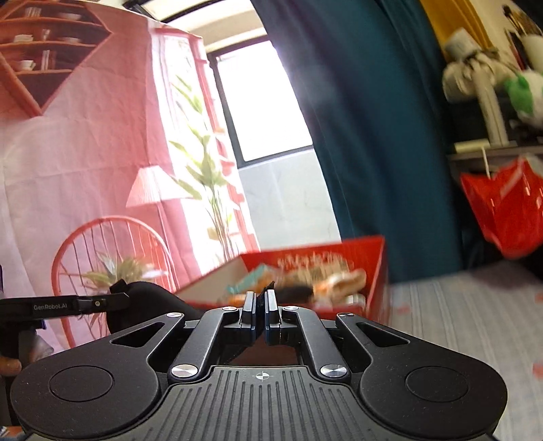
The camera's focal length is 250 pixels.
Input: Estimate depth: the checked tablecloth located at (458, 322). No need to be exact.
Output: About 279 millimetres
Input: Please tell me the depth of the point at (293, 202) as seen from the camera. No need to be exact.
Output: About 2128 millimetres
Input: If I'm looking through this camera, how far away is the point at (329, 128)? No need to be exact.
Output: About 493 millimetres
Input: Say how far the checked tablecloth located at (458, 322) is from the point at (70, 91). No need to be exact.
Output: About 1057 millimetres
